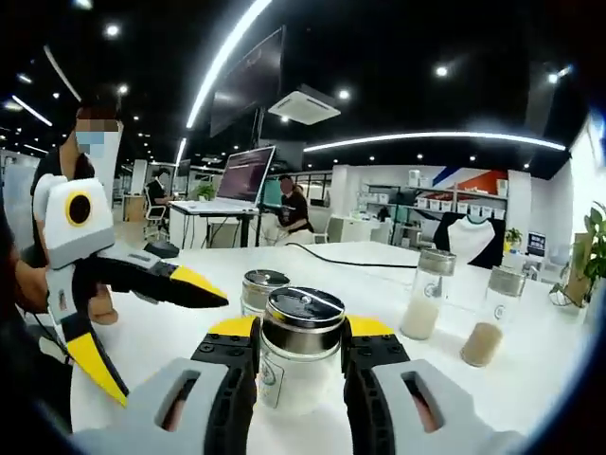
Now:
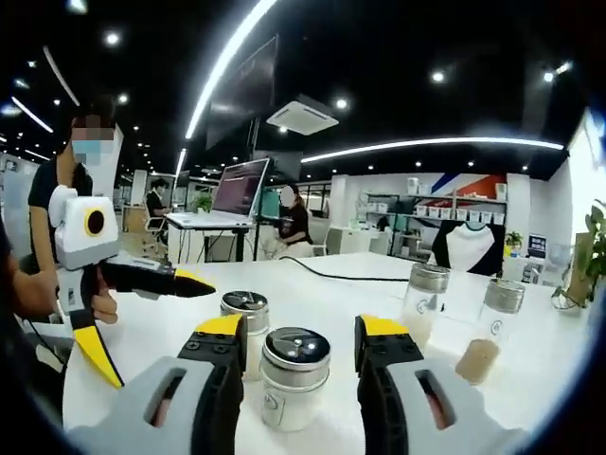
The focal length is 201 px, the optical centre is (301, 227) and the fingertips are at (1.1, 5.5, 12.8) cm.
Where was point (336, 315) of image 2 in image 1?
[344, 297]
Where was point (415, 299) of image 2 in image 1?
[423, 282]
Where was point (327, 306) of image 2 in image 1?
[334, 289]
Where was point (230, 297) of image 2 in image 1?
[253, 275]
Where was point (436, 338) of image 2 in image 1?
[443, 322]
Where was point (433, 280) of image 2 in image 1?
[441, 263]
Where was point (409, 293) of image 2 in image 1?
[417, 276]
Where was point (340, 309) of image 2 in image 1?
[347, 292]
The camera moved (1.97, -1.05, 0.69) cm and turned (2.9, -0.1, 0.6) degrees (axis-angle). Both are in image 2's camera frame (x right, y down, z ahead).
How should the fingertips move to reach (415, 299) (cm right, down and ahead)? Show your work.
Match in image 1: (423, 282)
Lens distortion: too large to triangulate
Estimated depth ≈ 20.2 cm
Right of the camera ≈ 13.7 cm
Down from the camera ≈ 8.6 cm
From the fingertips = (right, down, depth) - fingertips = (13.7, 8.6, 20.2) - (1.1, 5.5, 12.8) = (12.6, 3.1, 7.4) cm
Is that point where the fingertips would close? no
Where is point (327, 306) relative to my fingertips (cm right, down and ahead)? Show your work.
Match in image 1: (334, 289)
Lens distortion: small
With the camera's turn undone = (334, 289) rotated by (-2.9, 0.1, -0.6) degrees = (336, 300)
Shift in x = 336 - 327 = 9 px, too small to triangulate
Estimated depth ≈ 36.6 cm
Right of the camera ≈ 5.1 cm
Down from the camera ≈ 15.3 cm
From the fingertips = (right, down, depth) - fingertips = (5.1, 15.3, 36.6) - (1.1, 5.5, 12.8) = (4.0, 9.8, 23.8) cm
Is that point where the fingertips would close? no
